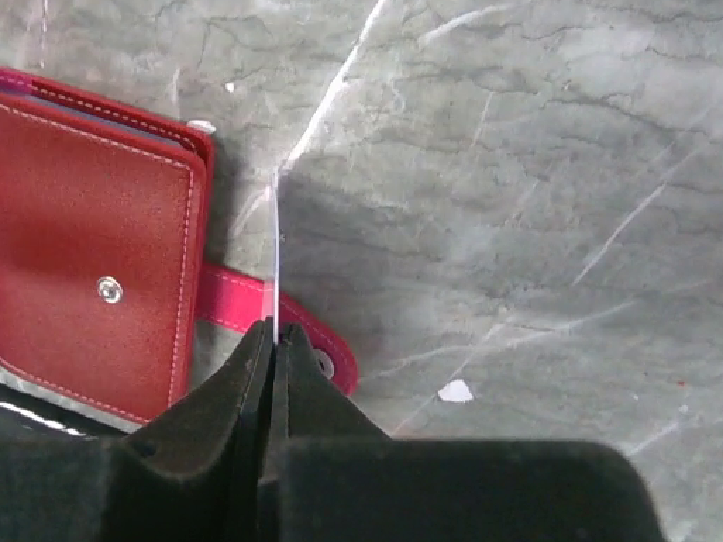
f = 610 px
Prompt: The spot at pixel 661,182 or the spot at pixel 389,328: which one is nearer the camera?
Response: the spot at pixel 661,182

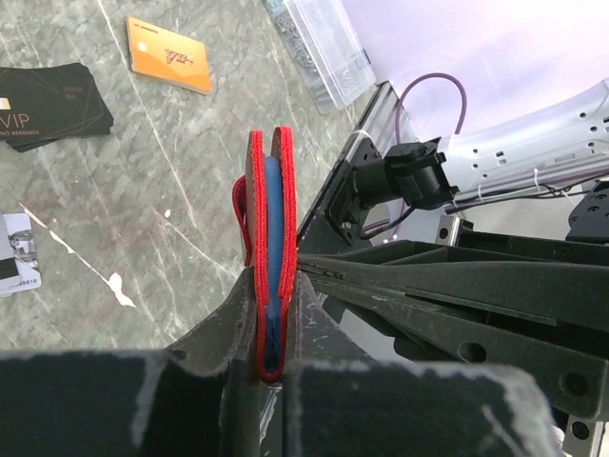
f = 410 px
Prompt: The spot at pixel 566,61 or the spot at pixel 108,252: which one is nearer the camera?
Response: the spot at pixel 108,252

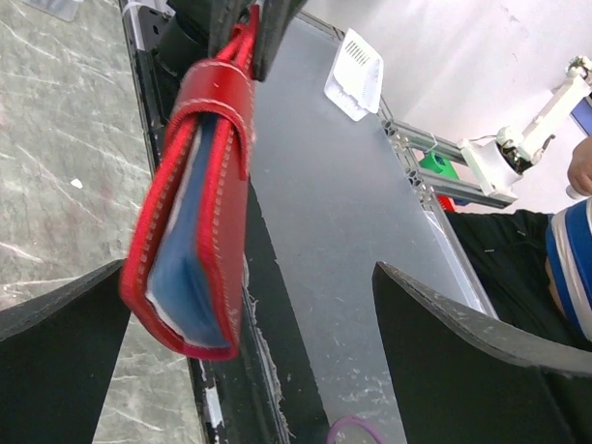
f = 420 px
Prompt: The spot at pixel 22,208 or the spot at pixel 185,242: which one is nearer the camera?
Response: the spot at pixel 185,242

